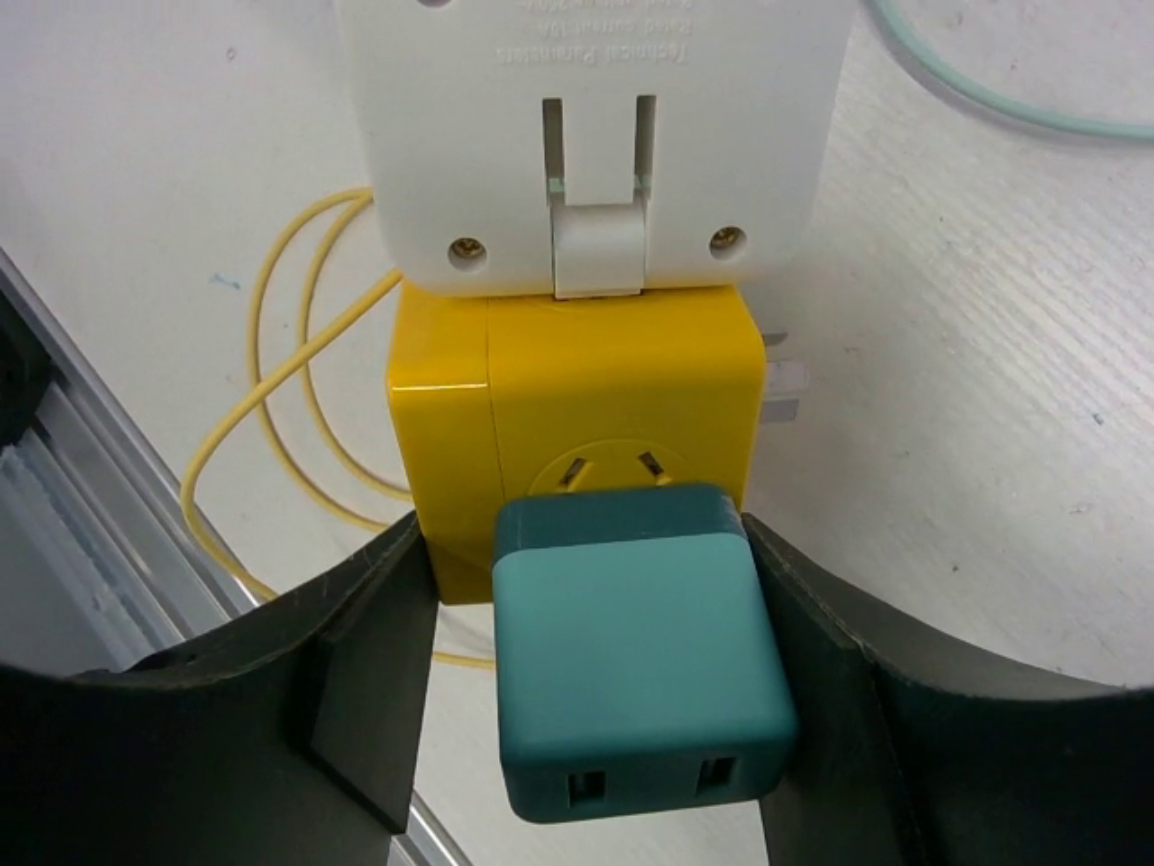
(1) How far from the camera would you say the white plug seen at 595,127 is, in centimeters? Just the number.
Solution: 9.2
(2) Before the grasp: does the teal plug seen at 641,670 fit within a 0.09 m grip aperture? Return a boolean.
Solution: true
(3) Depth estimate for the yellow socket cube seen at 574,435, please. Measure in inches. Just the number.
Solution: 4.4
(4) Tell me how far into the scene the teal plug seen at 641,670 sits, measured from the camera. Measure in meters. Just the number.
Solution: 0.097
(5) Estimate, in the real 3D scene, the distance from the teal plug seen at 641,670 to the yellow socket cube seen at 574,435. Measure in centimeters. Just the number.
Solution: 3.7
